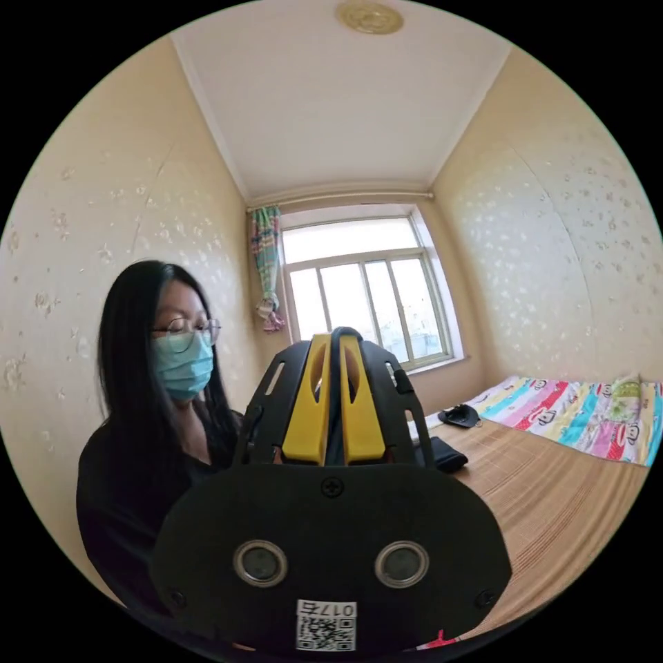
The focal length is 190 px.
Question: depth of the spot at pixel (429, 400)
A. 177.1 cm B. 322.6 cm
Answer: A. 177.1 cm

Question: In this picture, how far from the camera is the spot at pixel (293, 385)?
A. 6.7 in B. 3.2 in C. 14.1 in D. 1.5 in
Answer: B. 3.2 in

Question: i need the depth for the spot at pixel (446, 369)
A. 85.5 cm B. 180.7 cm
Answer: B. 180.7 cm

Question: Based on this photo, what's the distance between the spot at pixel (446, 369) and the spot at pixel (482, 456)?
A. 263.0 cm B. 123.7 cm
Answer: B. 123.7 cm

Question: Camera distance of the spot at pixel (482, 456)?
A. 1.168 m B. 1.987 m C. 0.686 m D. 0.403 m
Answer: C. 0.686 m

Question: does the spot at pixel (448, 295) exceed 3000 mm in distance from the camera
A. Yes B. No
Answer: B. No

